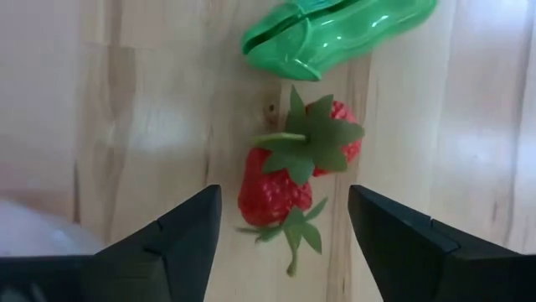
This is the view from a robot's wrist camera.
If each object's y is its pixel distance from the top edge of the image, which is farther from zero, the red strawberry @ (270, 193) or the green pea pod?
the red strawberry

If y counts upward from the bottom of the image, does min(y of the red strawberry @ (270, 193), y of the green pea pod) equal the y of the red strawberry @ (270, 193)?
yes

